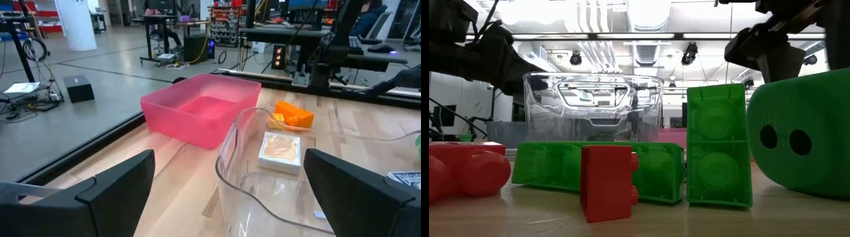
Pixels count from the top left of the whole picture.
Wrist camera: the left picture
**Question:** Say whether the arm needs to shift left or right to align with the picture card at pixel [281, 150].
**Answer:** Right for the picture card at pixel [281, 150].

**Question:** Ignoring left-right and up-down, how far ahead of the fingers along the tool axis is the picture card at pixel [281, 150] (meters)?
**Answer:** Something like 0.225 m.

